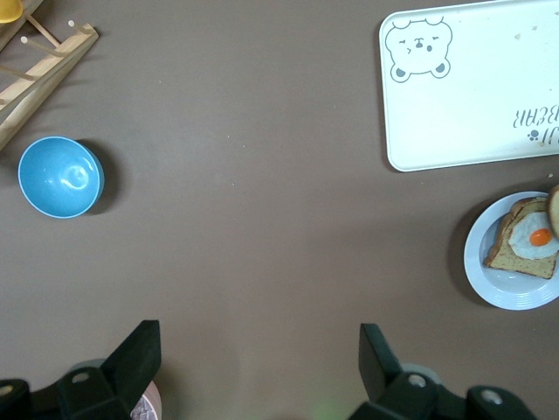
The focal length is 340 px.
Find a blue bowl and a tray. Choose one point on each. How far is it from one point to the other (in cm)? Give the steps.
Blue bowl: pixel (61, 175), depth ≈ 58.9 cm
Tray: pixel (468, 70), depth ≈ 58.5 cm
Difference across the image ≈ 73.5 cm
Depth difference = 58.9 − 58.5 = 0.4 cm
Straight-line distance = √(difference across the image² + depth difference²) = √(73.5² + 0.4²) = 73.5 cm
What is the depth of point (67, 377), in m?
0.104
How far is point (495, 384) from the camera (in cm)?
68.0
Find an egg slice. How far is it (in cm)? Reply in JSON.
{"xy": [533, 241], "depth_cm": 58.7}
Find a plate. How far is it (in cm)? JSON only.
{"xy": [513, 290], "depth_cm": 62.5}
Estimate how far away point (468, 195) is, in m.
0.622
